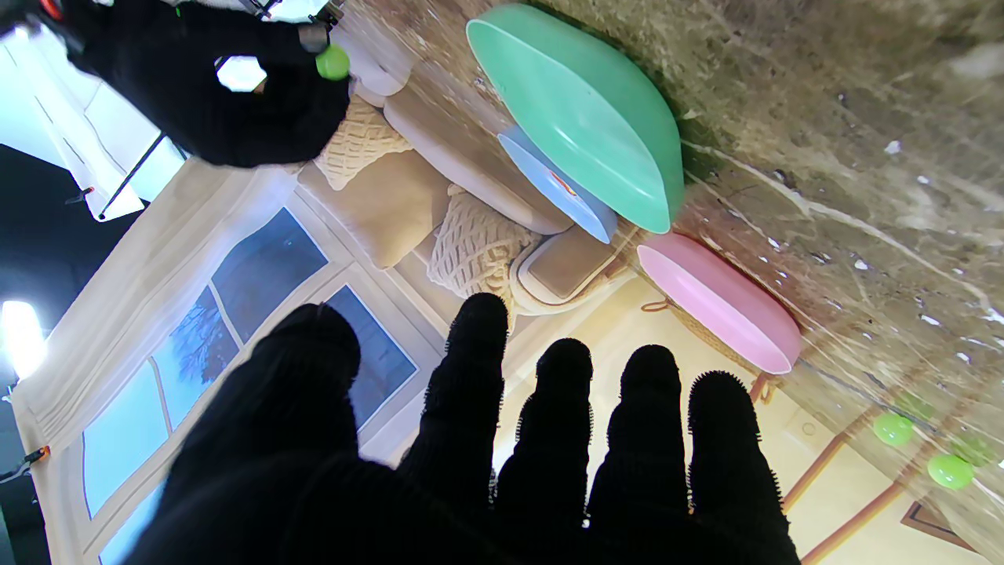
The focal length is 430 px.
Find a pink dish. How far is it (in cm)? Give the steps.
Position in the image: (730, 304)
Opposite edges: (649, 239), (796, 359)
Span in pixels = sqrt((796 - 649)^2 + (359 - 239)^2) = 190 px
Actual span ≈ 11.8 cm
Depth = focal length * actual span / span in pixels = 430 * 11.8 / 190 = 26.7 cm
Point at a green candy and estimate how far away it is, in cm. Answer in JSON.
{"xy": [953, 473], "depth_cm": 24.4}
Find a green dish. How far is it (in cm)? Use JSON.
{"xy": [583, 142], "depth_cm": 26.5}
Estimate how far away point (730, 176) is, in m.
0.183
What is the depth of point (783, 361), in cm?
27.7
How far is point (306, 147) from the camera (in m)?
0.275
